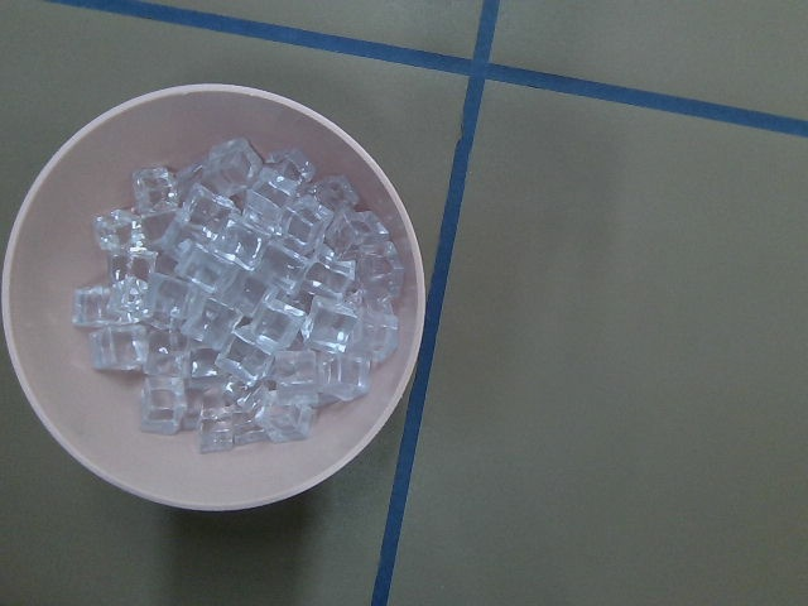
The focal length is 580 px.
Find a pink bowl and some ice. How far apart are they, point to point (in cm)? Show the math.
Pink bowl: pixel (85, 407), depth ≈ 30.3 cm
Ice: pixel (164, 407), depth ≈ 32.4 cm
Difference across the image ≈ 3.3 cm
Depth difference = 32.4 - 30.3 = 2.1 cm
Straight-line distance = sqrt(difference across the image^2 + depth difference^2) = sqrt(3.3^2 + 2.1^2) = 3.9 cm
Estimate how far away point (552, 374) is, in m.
0.370
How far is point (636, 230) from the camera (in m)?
0.366
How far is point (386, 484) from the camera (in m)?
0.373
